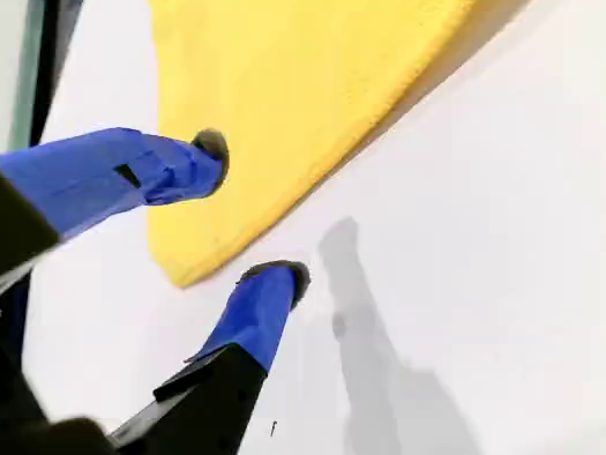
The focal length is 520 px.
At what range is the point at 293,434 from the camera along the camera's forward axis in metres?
0.163

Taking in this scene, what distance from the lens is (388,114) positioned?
6.50 inches

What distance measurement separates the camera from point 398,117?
16.1cm

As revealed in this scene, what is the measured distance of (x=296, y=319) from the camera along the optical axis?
0.572 feet

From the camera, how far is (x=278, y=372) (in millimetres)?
175

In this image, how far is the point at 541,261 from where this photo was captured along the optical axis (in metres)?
0.115
